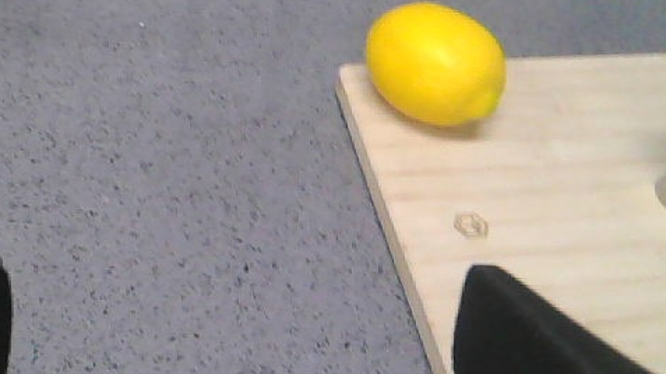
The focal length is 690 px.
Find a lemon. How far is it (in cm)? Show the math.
Pixel: (437, 63)
Opposite edges: (367, 64), (506, 64)
Size in the image = 506 − 367 = 139 px
Real size ≈ 7.6 cm
Depth = focal length × real size / size in the image = 690 × 7.6 / 139 = 37.7 cm
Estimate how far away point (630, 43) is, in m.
0.52
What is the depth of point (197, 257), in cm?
35.8
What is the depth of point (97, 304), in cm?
33.5
